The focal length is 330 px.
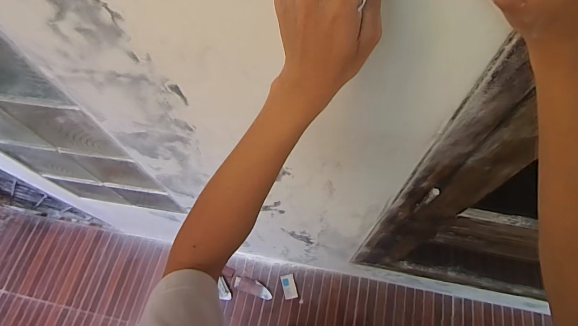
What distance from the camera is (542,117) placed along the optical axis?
0.26 metres

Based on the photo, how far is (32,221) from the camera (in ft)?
5.16

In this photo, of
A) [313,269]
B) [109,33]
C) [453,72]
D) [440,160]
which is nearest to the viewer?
[453,72]

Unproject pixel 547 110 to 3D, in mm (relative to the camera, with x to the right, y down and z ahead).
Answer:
(202, -41, 258)

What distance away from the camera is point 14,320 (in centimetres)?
140.8

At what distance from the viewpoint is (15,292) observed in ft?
4.75

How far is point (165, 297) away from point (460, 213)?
55.6 centimetres

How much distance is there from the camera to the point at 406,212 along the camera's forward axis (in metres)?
0.67

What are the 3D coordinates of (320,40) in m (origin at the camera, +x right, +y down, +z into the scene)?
(0.023, -0.092, 0.247)

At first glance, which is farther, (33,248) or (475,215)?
(33,248)

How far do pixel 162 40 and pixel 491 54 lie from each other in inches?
13.30

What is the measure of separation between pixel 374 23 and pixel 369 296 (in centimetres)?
135.7

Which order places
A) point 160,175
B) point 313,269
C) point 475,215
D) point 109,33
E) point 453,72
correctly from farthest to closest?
point 313,269 > point 160,175 > point 475,215 > point 109,33 > point 453,72

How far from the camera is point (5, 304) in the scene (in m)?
1.42

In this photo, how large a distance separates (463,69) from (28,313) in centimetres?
184.8

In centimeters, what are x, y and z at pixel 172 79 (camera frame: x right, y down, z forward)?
(-15.5, -11.1, 43.7)

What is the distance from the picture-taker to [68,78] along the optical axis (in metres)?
0.47

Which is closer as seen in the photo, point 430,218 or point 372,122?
point 372,122

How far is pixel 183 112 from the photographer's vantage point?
1.671 ft

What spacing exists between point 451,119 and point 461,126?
1.7cm

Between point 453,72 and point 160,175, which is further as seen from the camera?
point 160,175

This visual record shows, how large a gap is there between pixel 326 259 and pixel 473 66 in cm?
121.6

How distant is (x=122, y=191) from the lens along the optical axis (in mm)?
942
